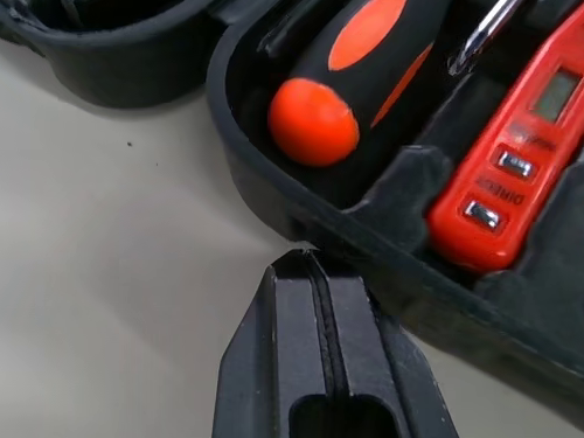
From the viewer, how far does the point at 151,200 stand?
0.116 m

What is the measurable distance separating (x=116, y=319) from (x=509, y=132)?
9.6 centimetres

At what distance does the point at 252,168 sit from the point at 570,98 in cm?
7.3

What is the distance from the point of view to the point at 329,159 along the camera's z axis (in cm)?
10.6

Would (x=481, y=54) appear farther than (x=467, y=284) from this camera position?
Yes

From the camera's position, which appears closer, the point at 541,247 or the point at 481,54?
the point at 541,247

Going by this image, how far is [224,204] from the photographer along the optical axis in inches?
4.54

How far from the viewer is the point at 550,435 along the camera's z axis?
0.093 metres

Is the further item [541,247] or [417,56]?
[417,56]

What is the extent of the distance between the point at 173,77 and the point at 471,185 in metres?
0.075

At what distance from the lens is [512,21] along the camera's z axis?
0.392ft

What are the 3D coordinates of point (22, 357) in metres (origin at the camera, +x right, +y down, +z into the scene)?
(-0.061, 0.032, 0.100)

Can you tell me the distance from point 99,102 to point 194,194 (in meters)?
0.035

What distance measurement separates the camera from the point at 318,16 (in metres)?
0.117

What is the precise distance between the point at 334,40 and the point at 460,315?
0.067 meters

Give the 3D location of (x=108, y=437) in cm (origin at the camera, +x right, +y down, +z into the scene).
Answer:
(-3.9, 4.6, 9.3)

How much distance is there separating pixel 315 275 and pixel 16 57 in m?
0.116

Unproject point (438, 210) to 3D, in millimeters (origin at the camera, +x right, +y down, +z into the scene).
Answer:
(29, -1, 93)

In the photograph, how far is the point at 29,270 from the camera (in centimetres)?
10.9

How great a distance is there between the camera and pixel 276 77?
0.113m

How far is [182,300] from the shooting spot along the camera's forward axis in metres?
0.104
